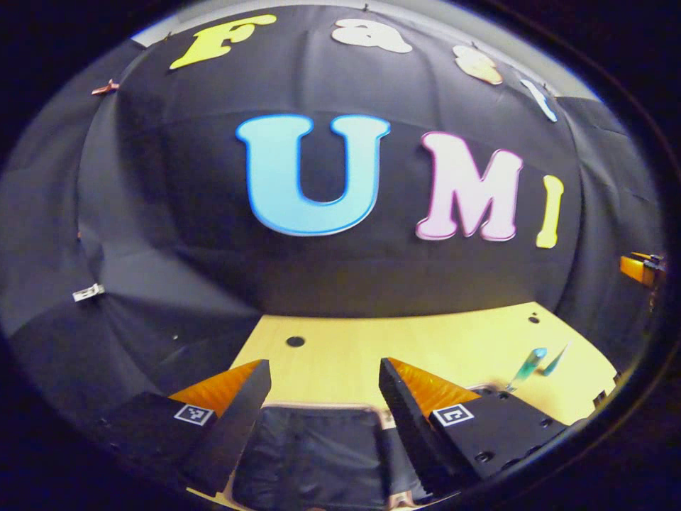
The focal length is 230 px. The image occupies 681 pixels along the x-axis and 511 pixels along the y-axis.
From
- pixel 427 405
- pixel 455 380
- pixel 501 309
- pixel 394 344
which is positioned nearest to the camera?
pixel 427 405

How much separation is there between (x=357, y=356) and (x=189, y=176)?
2.167 feet

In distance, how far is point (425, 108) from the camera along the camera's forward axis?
422 millimetres

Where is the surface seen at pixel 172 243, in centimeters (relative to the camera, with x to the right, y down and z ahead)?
(-46.5, -4.2, 51.1)

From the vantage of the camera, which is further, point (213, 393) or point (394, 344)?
point (394, 344)

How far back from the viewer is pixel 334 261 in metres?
0.576

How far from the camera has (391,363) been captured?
0.436ft

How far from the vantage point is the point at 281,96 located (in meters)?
0.378

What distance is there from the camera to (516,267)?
61.1 cm

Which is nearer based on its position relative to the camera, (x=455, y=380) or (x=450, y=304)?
(x=455, y=380)

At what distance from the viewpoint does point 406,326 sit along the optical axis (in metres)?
0.660

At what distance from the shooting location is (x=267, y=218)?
0.495 metres

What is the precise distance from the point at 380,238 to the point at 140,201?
67.0 centimetres

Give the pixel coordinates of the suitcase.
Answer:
(311, 454)

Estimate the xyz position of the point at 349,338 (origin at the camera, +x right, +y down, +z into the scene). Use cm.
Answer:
(2.7, 26.5, 60.8)

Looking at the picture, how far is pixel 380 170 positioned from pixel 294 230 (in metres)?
0.247

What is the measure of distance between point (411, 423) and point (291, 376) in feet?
1.534

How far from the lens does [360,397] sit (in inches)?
15.36
